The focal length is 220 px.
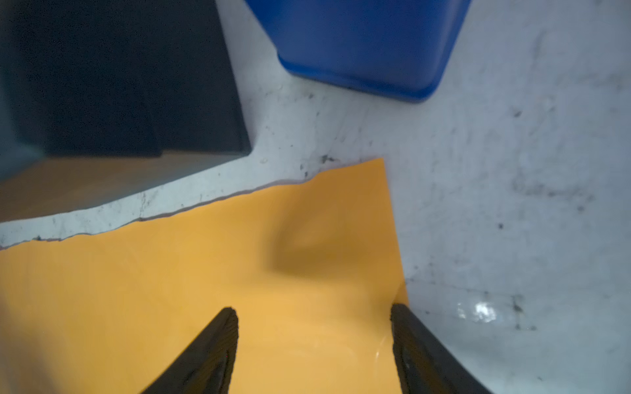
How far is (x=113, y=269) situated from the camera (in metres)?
0.157

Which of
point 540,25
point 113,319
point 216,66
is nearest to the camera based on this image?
point 540,25

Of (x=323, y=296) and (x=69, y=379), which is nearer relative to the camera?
(x=323, y=296)

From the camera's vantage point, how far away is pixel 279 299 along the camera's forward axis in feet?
0.380

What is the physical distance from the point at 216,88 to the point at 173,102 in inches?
0.97

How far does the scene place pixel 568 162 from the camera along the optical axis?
74 millimetres

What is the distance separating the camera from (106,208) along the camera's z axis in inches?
5.97

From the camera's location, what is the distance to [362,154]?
0.094 m

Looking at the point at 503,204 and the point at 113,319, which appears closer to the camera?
the point at 503,204

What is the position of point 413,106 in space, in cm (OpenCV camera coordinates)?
(3.9, -3.0, 8.6)

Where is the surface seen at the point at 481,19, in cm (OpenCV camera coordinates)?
(5.8, -5.5, 7.5)

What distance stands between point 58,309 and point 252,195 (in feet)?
0.709

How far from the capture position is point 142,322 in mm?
153

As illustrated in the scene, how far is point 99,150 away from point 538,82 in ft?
0.421

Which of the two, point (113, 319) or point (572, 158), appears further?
point (113, 319)

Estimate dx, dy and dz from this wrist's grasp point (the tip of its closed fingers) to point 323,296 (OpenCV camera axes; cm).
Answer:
(0.7, -0.2, 1.3)

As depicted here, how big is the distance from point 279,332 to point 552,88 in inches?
5.80

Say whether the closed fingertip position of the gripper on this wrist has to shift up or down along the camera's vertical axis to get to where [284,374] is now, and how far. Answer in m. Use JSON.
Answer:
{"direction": "down", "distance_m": 0.043}

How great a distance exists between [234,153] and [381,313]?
94mm

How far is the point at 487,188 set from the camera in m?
0.082

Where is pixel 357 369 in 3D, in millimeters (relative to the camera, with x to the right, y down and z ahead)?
(22, 80, 106)

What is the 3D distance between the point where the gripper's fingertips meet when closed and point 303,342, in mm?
30

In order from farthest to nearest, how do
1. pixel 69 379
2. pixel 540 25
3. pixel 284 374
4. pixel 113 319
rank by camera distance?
pixel 69 379, pixel 113 319, pixel 284 374, pixel 540 25

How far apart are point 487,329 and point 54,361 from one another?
33.2 cm

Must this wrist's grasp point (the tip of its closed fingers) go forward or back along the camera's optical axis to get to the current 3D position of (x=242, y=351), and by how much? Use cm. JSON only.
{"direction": "forward", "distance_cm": 3.3}

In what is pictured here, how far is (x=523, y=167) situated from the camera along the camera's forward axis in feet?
0.254

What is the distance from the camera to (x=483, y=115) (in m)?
0.079
